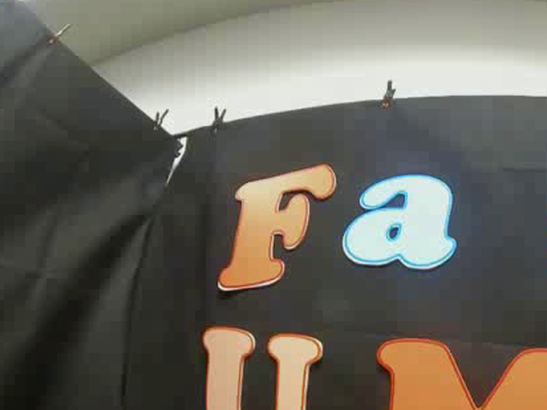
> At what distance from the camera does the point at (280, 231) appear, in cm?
Around 99.9 cm.
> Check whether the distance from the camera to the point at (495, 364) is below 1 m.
Yes.
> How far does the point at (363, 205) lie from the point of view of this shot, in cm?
Around 92.7 cm.
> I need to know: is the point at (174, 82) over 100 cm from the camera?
Yes.
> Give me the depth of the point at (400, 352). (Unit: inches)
Around 27.3 in.
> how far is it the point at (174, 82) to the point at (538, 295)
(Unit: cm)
Around 237.9 cm.
